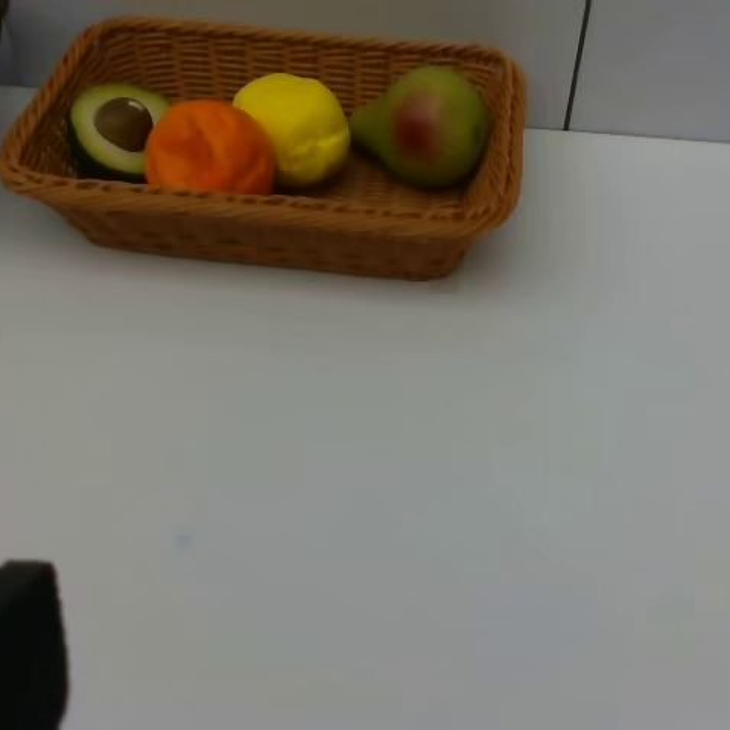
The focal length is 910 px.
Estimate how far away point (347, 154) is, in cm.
58.1
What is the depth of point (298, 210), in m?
0.47
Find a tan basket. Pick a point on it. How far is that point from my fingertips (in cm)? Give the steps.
Where the fingertips would meet: at (435, 606), depth ≈ 12.0 cm
Tan basket: at (268, 231), depth ≈ 49.8 cm
Forward = object depth - fingertip depth = 49.8 - 12.0 = 37.8 cm
Right of the fingertips ≈ -7.6 cm
Down from the fingertips ≈ -10.6 cm
Straight-line distance = √(forward² + right² + down²) = √(37.8² + (-7.6)² + (-10.6)²) = 40.0 cm
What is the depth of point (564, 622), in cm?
38.2
